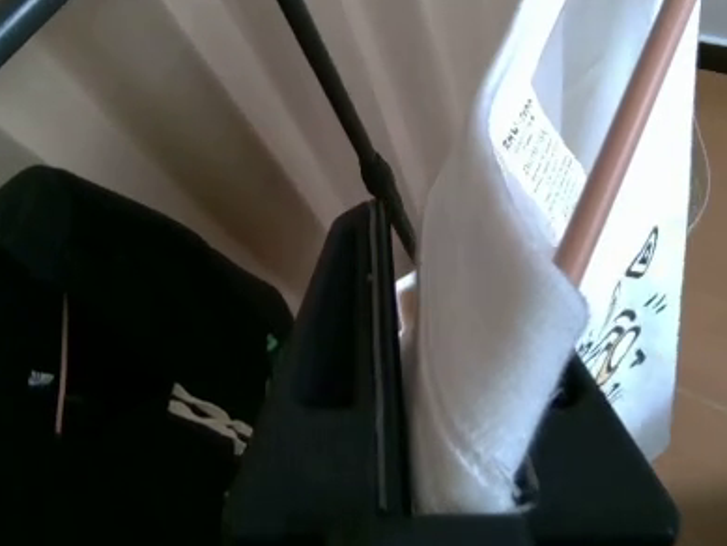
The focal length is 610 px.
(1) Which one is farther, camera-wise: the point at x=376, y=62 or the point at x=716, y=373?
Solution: point at x=716, y=373
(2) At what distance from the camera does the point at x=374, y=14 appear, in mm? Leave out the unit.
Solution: 873
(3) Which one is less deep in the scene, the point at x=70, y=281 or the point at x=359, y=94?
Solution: point at x=70, y=281
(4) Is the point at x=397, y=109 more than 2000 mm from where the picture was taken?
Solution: No
